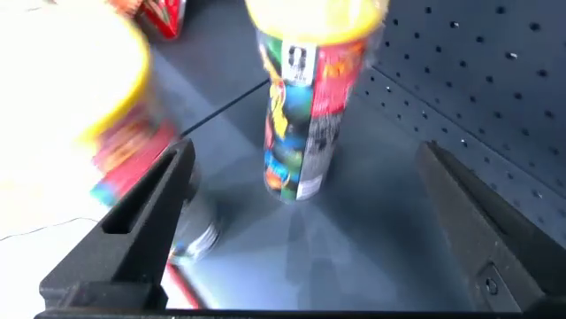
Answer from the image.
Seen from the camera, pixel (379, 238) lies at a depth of 29.2 cm.
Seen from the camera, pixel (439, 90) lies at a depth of 29.8 cm.
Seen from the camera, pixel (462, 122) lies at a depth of 29.9 cm.
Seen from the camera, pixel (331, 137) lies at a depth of 20.8 cm.
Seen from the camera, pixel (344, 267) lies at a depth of 27.7 cm.
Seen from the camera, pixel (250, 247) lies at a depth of 28.3 cm.
